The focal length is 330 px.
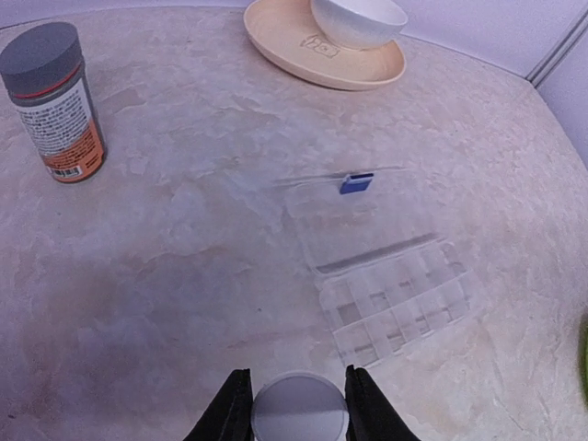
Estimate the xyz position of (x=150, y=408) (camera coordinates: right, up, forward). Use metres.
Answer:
(-0.083, -0.109, 0.154)

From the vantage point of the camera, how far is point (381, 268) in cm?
23.6

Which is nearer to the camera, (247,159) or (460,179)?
(247,159)

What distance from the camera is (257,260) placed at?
8.48 inches

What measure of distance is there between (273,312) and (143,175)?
0.137 meters

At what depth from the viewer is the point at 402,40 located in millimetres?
437

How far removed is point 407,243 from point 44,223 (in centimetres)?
27.9

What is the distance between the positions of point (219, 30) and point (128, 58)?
0.114 metres

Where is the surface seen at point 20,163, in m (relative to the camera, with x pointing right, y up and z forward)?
(-0.224, 0.047, 0.198)

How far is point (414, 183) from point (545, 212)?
0.735 ft

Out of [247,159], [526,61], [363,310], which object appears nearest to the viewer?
[363,310]

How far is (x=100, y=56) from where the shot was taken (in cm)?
27.1

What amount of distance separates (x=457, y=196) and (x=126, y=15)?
1.458ft

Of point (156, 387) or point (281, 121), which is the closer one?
point (156, 387)

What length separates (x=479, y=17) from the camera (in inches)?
17.86

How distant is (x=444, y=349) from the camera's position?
0.712ft

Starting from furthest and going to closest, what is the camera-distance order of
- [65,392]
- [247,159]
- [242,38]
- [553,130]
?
[553,130] → [242,38] → [247,159] → [65,392]

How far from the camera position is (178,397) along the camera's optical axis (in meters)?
0.162

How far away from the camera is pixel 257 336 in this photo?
0.629ft

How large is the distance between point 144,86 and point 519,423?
18.05 inches

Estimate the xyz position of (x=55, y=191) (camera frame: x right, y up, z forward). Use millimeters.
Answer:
(-179, 22, 198)

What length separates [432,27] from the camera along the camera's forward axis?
1.556ft

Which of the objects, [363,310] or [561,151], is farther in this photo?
[561,151]
